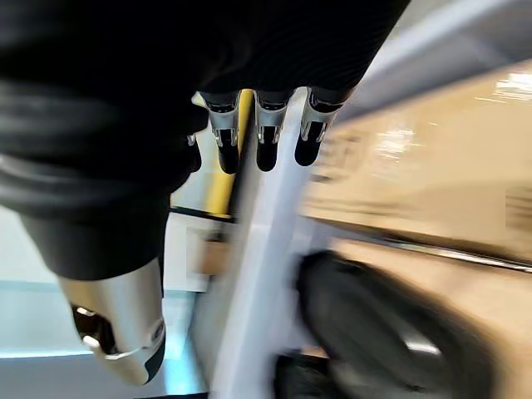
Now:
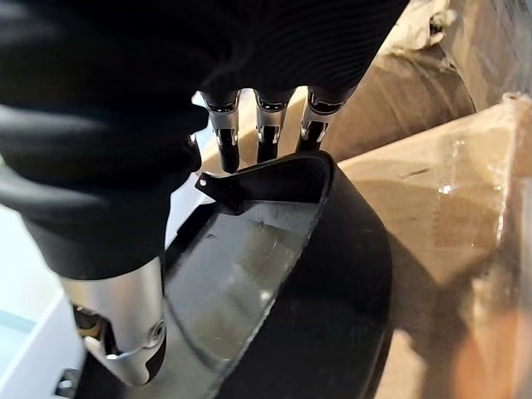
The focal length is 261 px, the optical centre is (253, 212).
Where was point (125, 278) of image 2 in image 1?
on the gripper
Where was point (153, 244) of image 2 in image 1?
on the gripper
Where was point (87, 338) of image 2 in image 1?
on the gripper
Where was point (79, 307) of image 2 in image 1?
on the gripper
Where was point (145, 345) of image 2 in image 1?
on the gripper
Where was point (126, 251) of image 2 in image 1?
on the gripper
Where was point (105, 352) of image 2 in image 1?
on the gripper
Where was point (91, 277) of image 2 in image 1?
on the gripper
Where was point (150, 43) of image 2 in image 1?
on the gripper
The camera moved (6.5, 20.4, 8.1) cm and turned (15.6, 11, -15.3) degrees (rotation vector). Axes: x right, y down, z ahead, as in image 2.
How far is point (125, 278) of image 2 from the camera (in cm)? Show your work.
In image 1: it moves with the camera, so can't triangulate
Depth: about 6.8 cm
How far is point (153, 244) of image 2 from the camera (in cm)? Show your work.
In image 1: it moves with the camera, so can't triangulate
Depth: about 6.8 cm
